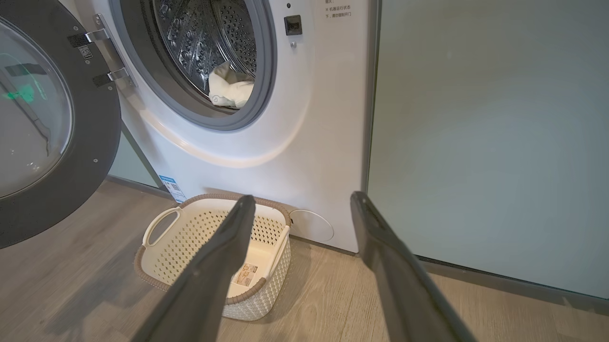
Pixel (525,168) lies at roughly 27.8 cm from the camera.
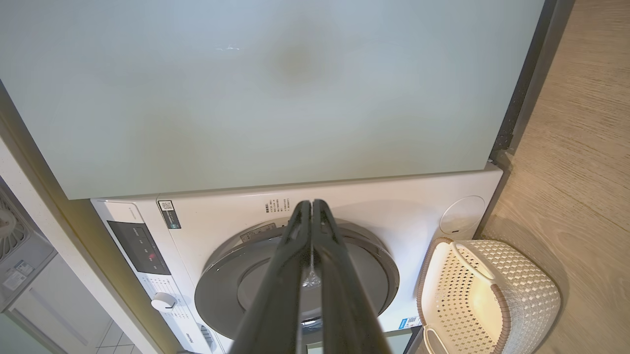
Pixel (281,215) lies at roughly 47.0 cm from the camera.
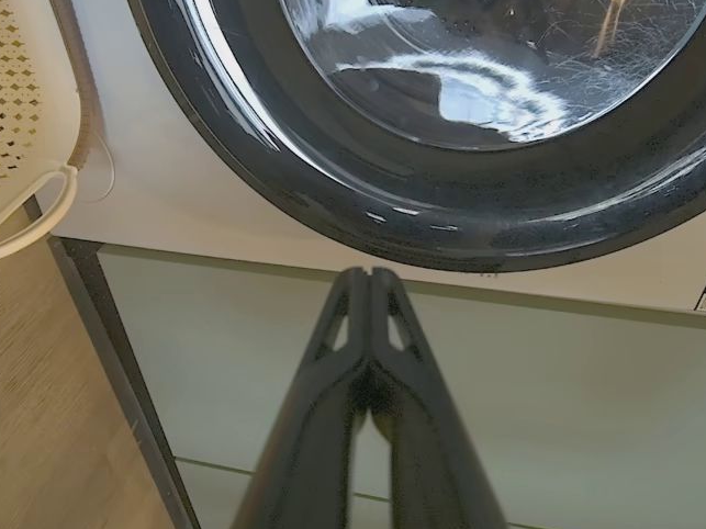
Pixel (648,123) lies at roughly 36.2 cm from the camera.
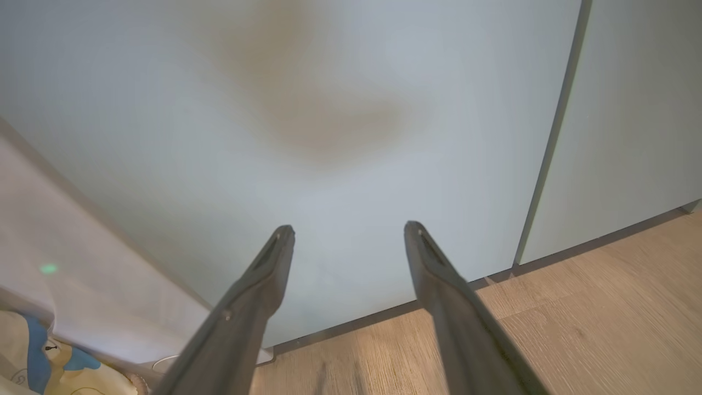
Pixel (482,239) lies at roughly 35.5 cm from the camera.
